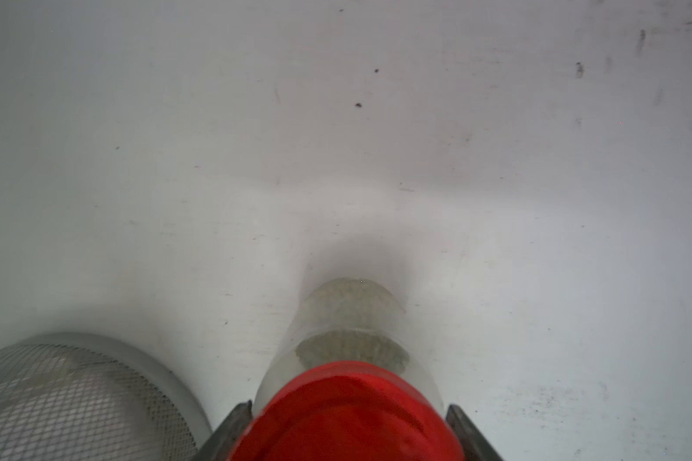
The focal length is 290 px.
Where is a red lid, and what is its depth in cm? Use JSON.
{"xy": [349, 448], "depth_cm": 6.2}
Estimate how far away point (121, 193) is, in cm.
18.6
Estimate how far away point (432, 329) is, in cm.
20.2
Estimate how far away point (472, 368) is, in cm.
20.6
